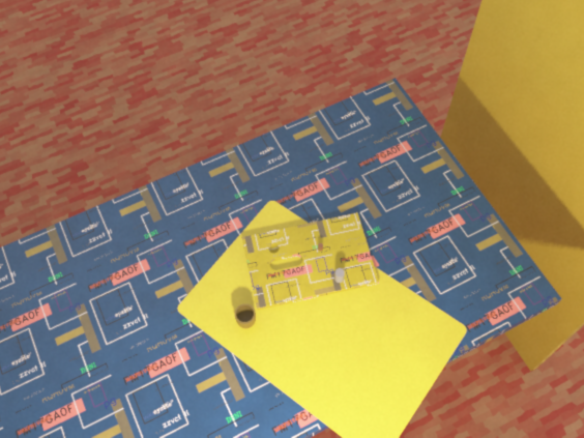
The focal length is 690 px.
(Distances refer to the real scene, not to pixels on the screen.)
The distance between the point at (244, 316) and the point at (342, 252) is 19.2 cm.
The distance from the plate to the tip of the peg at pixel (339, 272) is 2.5 cm.
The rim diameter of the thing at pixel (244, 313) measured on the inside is 2.7 cm.
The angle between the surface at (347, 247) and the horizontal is 0 deg.
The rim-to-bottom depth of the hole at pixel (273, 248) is 0.8 cm.
